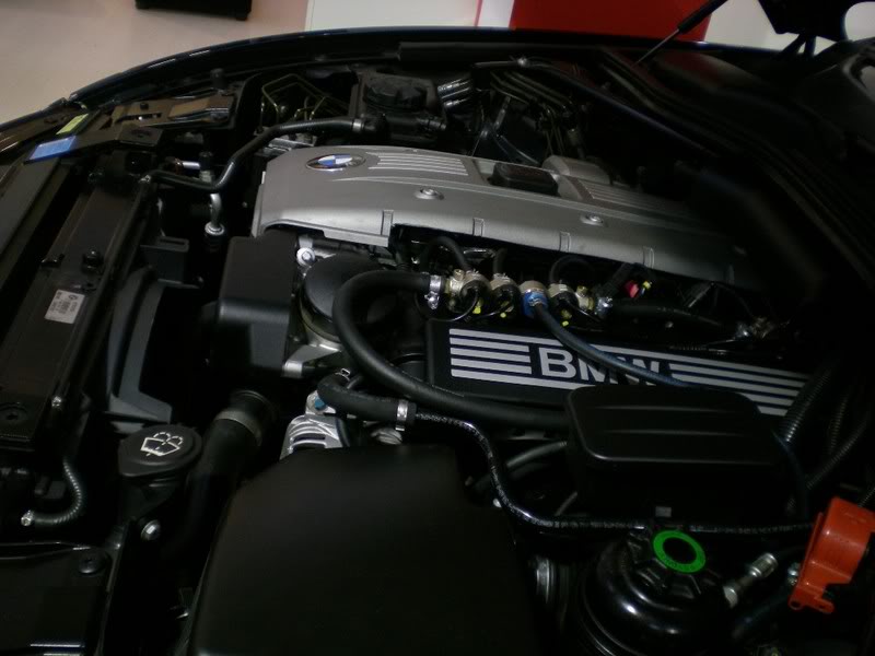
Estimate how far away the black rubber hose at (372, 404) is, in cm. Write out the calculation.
Endpoints: (317, 385), (413, 422)
Physical size ≈ 9.2 cm
Size in the image = √((413 - 317)² + (422 - 385)²) = 103 px
Focal length ≈ 960 px
Depth = focal length · physical size / size in the image = 960 · 9.2 / 103 = 85.7 cm
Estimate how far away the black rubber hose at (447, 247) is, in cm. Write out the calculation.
Endpoints: (420, 259), (469, 264)
Physical size ≈ 4.8 cm
Size in the image = √((469 - 420)² + (264 - 259)²) = 49 px
Depth = focal length · physical size / size in the image = 960 · 4.8 / 49 = 94.0 cm
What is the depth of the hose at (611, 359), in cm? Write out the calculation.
Endpoints: (531, 306), (680, 386)
Physical size ≈ 15.9 cm
Size in the image = √((680 - 531)² + (386 - 306)²) = 169 px
Depth = focal length · physical size / size in the image = 960 · 15.9 / 169 = 90.3 cm
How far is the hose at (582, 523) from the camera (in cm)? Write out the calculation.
Endpoints: (412, 415), (800, 531)
Physical size ≈ 35.1 cm
Size in the image = √((800 - 412)² + (531 - 415)²) = 405 px
Depth = focal length · physical size / size in the image = 960 · 35.1 / 405 = 83.2 cm
